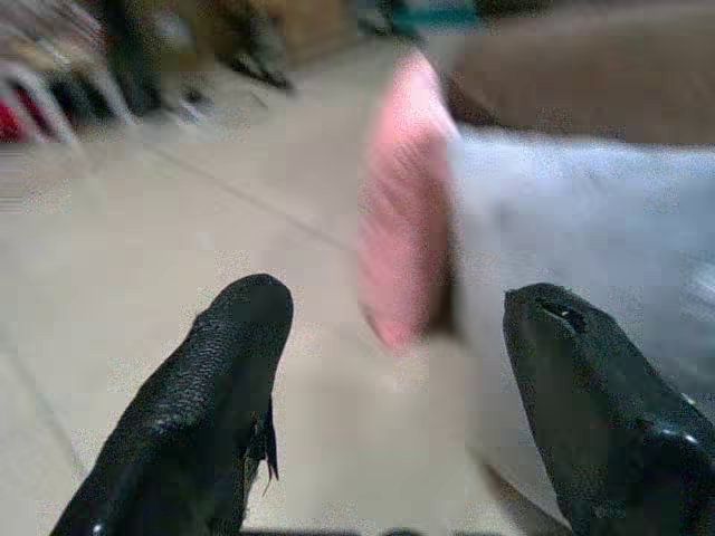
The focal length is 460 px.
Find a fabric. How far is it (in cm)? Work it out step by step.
Position in the image: (403, 254)
Edges: (394, 347), (421, 54)
Apparent size = √((421 − 394)² + (347 − 54)²) = 294 px
Actual size ≈ 41.8 cm
Depth = focal length × actual size / apparent size = 460 × 41.8 / 294 = 65.4 cm
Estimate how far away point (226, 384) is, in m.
0.065
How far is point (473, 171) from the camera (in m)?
0.429
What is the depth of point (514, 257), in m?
0.390
